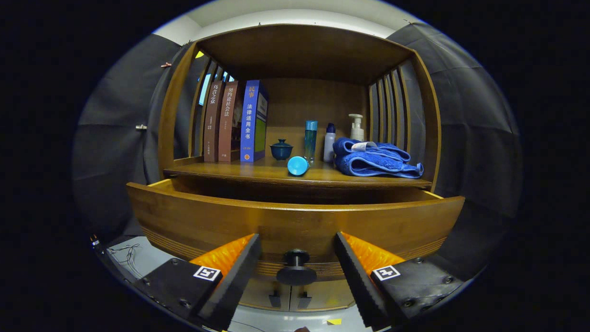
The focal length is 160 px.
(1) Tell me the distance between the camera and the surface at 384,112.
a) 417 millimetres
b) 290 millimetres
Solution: a)
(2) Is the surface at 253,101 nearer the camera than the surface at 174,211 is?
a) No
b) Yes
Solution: a)
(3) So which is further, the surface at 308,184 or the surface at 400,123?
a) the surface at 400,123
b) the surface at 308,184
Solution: a)
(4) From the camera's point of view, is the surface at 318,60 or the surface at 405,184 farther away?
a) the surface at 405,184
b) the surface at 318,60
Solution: b)
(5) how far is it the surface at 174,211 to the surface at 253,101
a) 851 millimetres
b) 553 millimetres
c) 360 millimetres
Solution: c)
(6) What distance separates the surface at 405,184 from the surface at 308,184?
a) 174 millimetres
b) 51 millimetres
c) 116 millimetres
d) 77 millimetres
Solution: a)
